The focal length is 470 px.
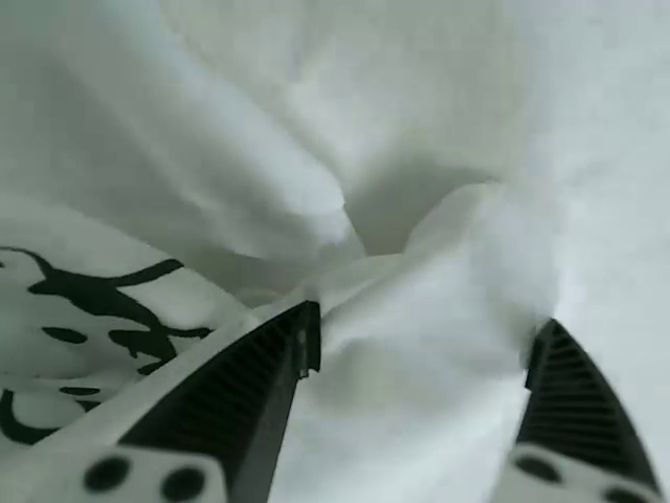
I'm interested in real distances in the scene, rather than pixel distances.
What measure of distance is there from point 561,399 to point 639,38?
7.2 centimetres

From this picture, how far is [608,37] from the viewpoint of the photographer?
9.3 centimetres

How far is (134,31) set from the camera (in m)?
0.102

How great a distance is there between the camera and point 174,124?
114 millimetres

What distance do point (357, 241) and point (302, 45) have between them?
2.01 inches

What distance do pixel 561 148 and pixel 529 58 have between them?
2.2 centimetres

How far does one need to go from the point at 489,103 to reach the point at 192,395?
8.7 cm

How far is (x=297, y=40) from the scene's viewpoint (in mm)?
100

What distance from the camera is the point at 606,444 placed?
8.1cm

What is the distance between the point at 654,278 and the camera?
0.127 metres

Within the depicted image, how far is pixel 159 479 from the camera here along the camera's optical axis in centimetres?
7.1

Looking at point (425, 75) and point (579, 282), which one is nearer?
point (425, 75)

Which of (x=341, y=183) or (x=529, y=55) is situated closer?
(x=529, y=55)

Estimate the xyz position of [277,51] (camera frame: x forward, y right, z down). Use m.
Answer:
(0.102, -0.015, -0.043)

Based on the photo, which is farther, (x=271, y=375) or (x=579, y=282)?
(x=579, y=282)

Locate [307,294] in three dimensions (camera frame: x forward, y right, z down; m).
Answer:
(0.138, -0.011, 0.013)

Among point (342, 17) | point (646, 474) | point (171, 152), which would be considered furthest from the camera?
point (171, 152)

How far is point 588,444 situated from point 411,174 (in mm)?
68

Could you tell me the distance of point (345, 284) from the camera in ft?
0.438

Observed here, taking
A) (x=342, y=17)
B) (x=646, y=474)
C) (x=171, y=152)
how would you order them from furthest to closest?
(x=171, y=152) > (x=342, y=17) > (x=646, y=474)

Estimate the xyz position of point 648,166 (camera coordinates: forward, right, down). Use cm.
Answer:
(10.8, 6.9, -1.9)

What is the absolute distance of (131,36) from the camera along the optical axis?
0.335 feet

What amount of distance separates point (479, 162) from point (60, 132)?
10.6cm
